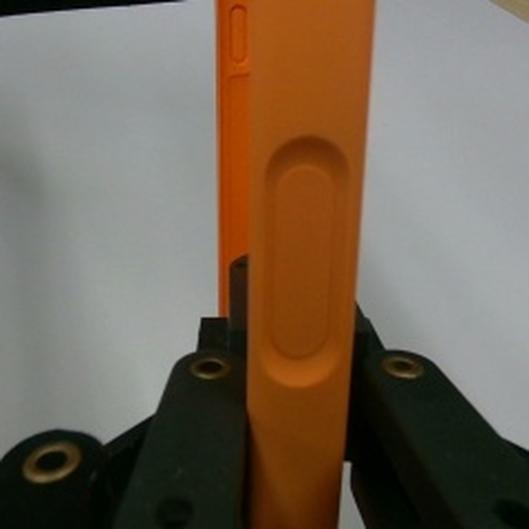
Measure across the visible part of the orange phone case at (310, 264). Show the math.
Actual size ≈ 1.3 cm
Edges: (250, 264), (356, 264)
Size in pixels = 356 - 250 = 106 px
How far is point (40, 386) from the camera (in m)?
0.198
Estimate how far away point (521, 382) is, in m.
0.204
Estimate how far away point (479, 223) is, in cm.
27.0
